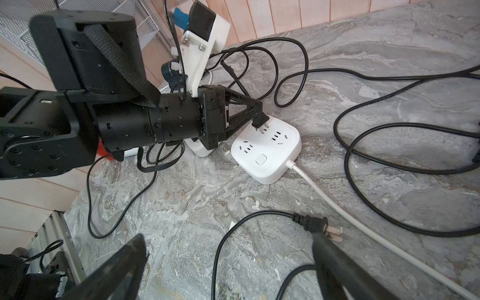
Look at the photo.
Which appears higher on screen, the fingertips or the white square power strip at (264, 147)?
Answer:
The white square power strip at (264, 147).
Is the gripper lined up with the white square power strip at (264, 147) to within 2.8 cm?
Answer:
No
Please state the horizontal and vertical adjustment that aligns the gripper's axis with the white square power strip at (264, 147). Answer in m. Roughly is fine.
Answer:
Right by 0.05 m, down by 0.03 m.
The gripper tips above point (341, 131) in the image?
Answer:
No.
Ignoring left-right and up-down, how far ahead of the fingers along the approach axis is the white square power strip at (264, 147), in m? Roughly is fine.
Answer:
Approx. 0.18 m.
